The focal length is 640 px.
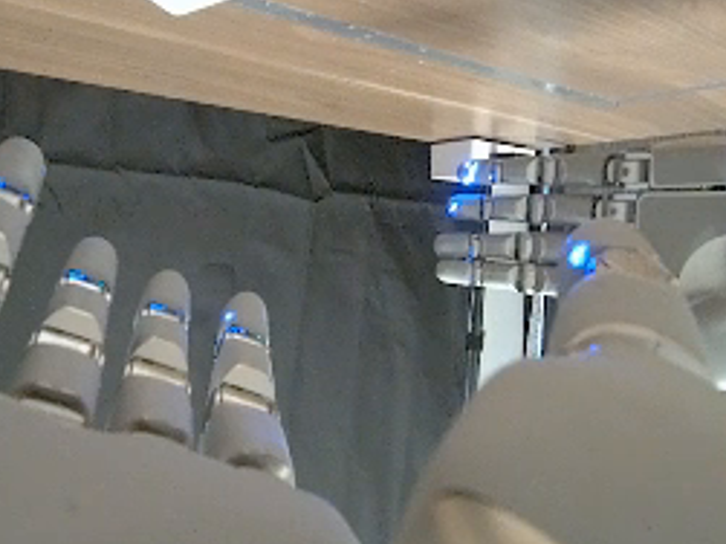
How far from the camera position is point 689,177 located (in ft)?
1.239

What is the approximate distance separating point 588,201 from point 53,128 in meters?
0.506

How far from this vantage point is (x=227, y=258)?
76.8 cm

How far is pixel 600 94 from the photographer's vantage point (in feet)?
1.782

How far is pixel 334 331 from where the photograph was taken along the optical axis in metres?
0.891

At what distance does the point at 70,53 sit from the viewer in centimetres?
45.1

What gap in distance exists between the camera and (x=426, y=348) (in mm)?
1004

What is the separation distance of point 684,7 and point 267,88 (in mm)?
302

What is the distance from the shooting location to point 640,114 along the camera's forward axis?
0.608 metres

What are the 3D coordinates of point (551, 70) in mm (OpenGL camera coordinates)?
(130, 133, -483)

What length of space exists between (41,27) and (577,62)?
361 millimetres

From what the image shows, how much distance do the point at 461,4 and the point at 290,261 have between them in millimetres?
502

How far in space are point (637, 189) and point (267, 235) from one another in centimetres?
49.1

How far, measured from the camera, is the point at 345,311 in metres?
0.898

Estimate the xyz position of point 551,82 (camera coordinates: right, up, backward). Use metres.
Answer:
(0.138, 0.133, -0.512)

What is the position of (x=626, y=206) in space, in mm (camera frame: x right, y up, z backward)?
(150, 35, -401)

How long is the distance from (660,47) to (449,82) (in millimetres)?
143

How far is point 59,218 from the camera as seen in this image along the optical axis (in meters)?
0.637
